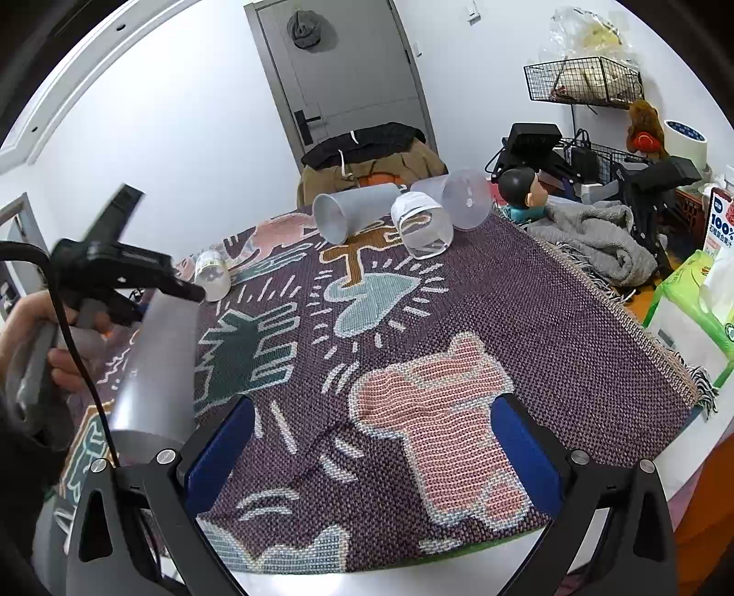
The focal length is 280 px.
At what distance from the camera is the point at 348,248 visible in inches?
16.27

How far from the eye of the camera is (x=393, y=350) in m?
0.232

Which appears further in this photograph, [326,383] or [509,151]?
[509,151]

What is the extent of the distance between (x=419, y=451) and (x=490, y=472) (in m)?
0.046

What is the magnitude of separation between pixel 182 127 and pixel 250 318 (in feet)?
5.995

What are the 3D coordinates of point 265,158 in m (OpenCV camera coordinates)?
(-0.657, -0.973, 1.477)

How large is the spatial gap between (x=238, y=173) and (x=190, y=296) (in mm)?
1671

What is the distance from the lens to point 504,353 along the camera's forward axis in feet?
0.645

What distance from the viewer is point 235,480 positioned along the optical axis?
6.59 inches

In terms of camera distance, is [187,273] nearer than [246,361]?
No

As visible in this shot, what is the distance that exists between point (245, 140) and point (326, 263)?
5.166 feet

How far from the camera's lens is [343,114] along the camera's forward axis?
1.389m

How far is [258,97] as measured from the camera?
4.024ft

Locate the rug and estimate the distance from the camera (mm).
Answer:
(527, 293), 235 mm

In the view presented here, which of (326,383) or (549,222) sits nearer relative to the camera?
(326,383)

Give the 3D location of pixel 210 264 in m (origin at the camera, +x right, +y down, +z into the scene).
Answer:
(-0.250, -0.077, 0.383)

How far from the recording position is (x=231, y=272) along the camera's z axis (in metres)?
0.493

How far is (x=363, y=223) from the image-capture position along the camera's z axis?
430 mm
